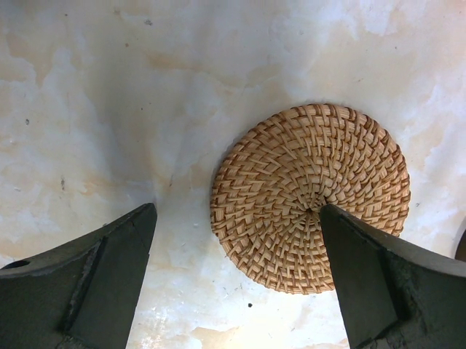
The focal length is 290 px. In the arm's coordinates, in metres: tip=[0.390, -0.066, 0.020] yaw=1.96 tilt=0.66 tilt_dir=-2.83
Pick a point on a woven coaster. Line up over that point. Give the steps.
Woven coaster: pixel (314, 155)
Going straight down, the gripper lands at: (238, 211)
Gap right in the picture ≈ 0.038 m
Gap up in the picture ≈ 0.029 m
Picture right, in the arm's axes = (cos(yaw), sin(yaw)) = (cos(1.96), sin(1.96)) = (-0.379, 0.925)
Picture up, in the arm's axes = (-sin(yaw), cos(yaw)) = (-0.925, -0.379)
Move = gap right * picture right + gap up * picture up = 0.038 * (-0.379, 0.925) + 0.029 * (-0.925, -0.379) = (-0.041, 0.024) m
Goal = tip + move = (0.390, -0.066) + (-0.041, 0.024) = (0.349, -0.042) m
Length of the move = sqrt((-0.041)^2 + 0.024^2) = 0.048 m
Lined up before the move (within 0.02 m)? 0.048 >= 0.02, so no
